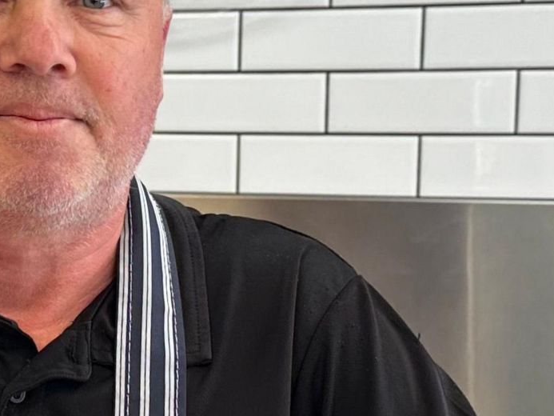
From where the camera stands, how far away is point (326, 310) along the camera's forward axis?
4.21 ft

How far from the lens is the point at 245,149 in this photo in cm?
214

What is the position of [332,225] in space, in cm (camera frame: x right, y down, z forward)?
(9, 3, 208)

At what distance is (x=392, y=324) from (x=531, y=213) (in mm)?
770

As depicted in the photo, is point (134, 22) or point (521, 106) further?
point (521, 106)

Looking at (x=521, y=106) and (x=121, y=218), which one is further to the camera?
(x=521, y=106)

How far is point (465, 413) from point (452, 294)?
79 centimetres

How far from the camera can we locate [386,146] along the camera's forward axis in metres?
2.08

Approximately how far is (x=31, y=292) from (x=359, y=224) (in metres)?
0.89

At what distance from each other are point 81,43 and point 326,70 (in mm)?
942

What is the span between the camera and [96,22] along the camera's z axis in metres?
1.23

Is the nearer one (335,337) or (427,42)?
(335,337)

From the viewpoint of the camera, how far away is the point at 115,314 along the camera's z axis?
4.06ft

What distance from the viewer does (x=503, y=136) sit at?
6.70 ft

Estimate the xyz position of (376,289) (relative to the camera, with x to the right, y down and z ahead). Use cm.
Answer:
(16, 13, 207)

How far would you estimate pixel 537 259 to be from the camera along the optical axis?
79.6 inches

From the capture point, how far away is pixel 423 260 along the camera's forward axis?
2046 mm

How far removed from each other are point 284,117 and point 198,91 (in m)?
0.15

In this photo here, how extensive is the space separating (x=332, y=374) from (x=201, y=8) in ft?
3.41

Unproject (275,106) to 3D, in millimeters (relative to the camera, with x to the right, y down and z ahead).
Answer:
(-4, -167, 2120)

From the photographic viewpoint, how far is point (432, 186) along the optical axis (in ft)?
6.78
